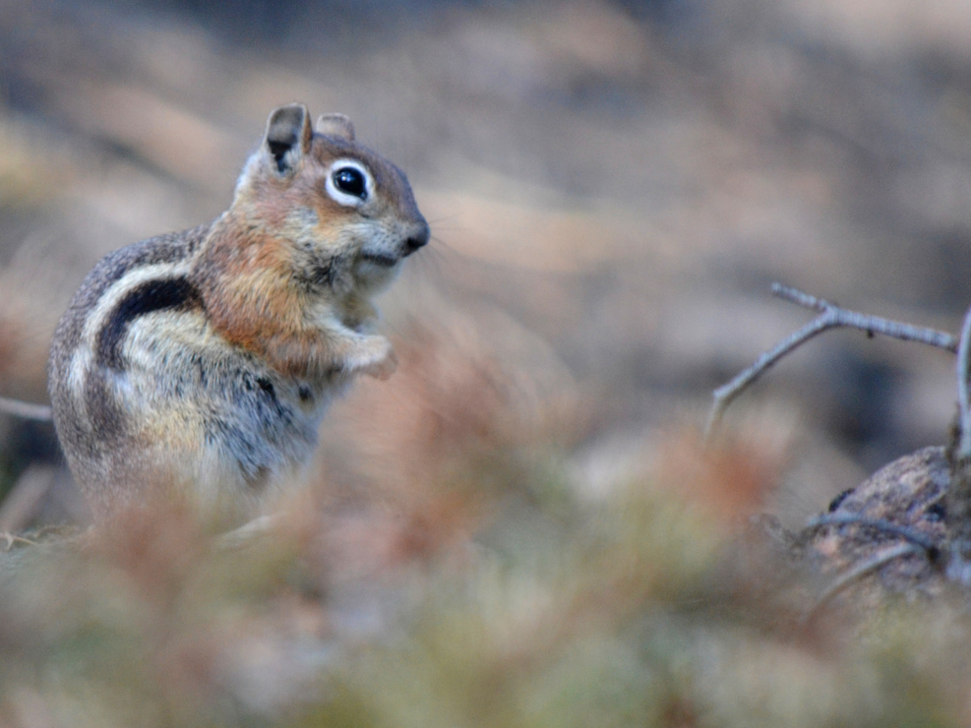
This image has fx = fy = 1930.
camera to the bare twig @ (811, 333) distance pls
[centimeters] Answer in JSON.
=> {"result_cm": 60.2}
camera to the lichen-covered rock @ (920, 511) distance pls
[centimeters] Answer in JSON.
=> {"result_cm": 65.8}
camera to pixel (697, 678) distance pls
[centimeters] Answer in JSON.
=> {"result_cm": 45.8}
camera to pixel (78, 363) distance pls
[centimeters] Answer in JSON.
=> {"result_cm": 78.0}
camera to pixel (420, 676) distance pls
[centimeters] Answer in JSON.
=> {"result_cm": 43.2}
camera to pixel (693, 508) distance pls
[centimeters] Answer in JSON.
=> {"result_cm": 46.6}
